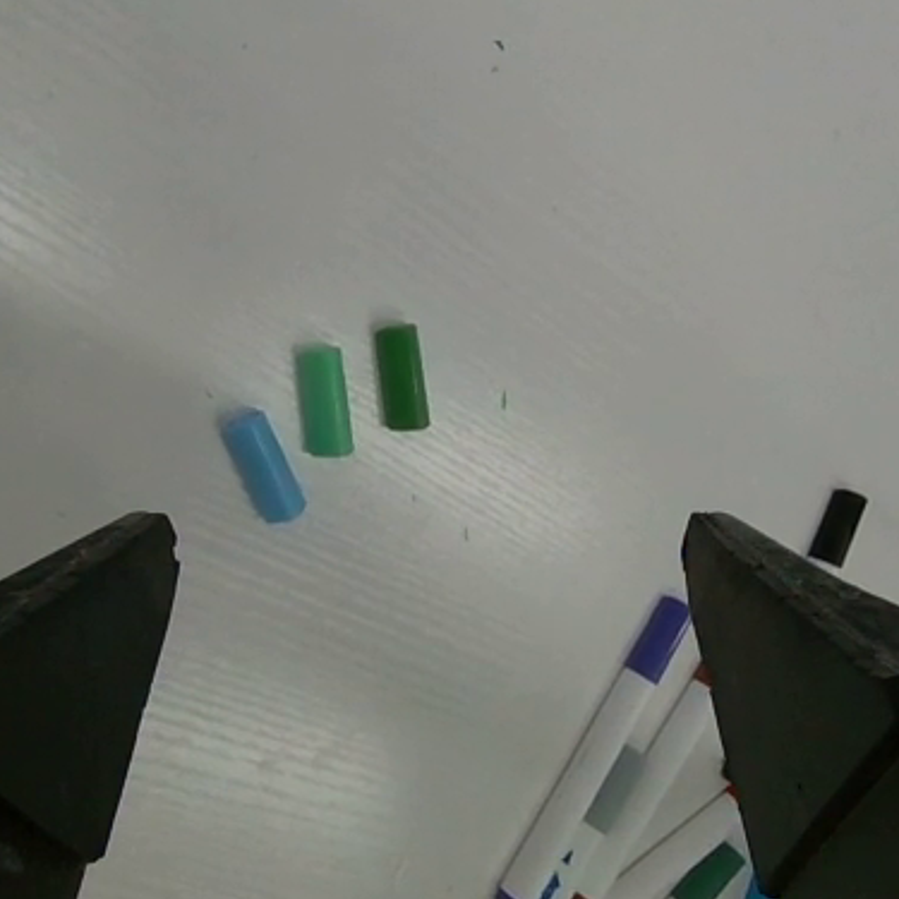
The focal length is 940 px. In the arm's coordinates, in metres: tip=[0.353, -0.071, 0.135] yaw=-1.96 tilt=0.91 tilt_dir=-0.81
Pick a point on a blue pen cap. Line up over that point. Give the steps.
Blue pen cap: pixel (252, 444)
Where the gripper would land: (241, 458)
Error right in the image ≈ 0.003 m
Error up in the image ≈ 0.003 m
Image right, in the arm's axes = (cos(yaw), sin(yaw)) = (cos(-1.96), sin(-1.96)) = (-0.379, -0.925)
Image up, in the arm's axes = (-sin(yaw), cos(yaw)) = (0.925, -0.379)
Move = error right × image right + error up × image up = 0.003 × (-0.379, -0.925) + 0.003 × (0.925, -0.379) = (0.002, -0.004) m
New position = tip + move = (0.353, -0.071) + (0.002, -0.004) = (0.355, -0.075) m
Length of the move = √(0.002² + (-0.004)²) = 0.004 m
Lined up before the move (within 0.02 m)? 0.004 < 0.02, so yes
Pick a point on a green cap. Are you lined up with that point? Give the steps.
Green cap: pixel (715, 871)
Where the gripper would land: (241, 458)
Error right in the image ≈ 0.180 m
Error up in the image ≈ -0.170 m
Image right, in the arm's axes = (cos(yaw), sin(yaw)) = (cos(-1.96), sin(-1.96)) = (-0.379, -0.925)
Image up, in the arm's axes = (-sin(yaw), cos(yaw)) = (0.925, -0.379)
Move = error right × image right + error up × image up = 0.180 × (-0.379, -0.925) + (-0.170) × (0.925, -0.379) = (-0.225, -0.102) m
New position = tip + move = (0.353, -0.071) + (-0.225, -0.102) = (0.128, -0.173) m
Length of the move = √((-0.225)² + (-0.102)²) = 0.247 m
Lined up (within 0.02 m)? 0.247 ≥ 0.02, so no
